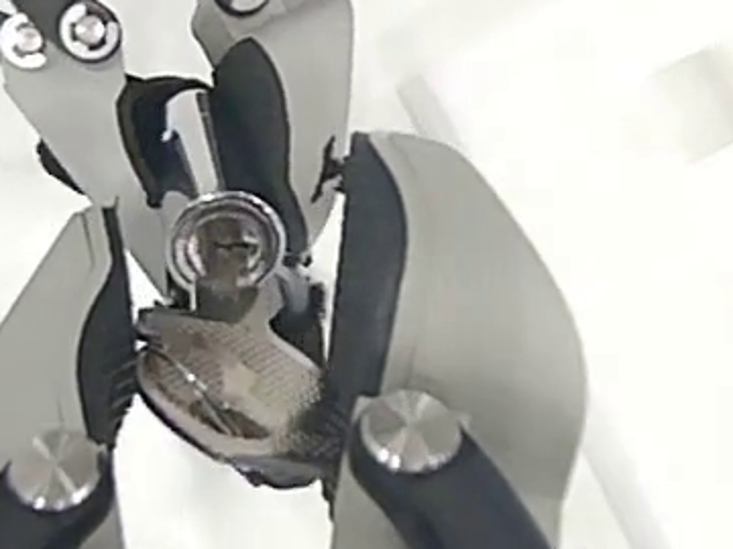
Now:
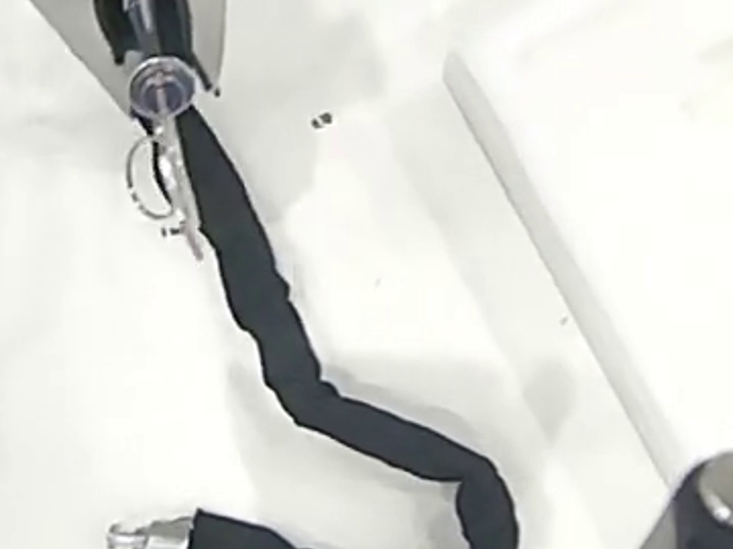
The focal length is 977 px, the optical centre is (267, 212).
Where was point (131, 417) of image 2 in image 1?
hidden
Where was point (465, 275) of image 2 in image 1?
hidden
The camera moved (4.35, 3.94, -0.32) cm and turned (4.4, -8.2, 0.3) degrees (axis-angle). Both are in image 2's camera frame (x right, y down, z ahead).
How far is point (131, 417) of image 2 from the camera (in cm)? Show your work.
In image 1: hidden, so can't triangulate
Depth ≈ 42.4 cm
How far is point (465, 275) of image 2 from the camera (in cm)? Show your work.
In image 1: hidden, so can't triangulate
Depth ≈ 41.8 cm
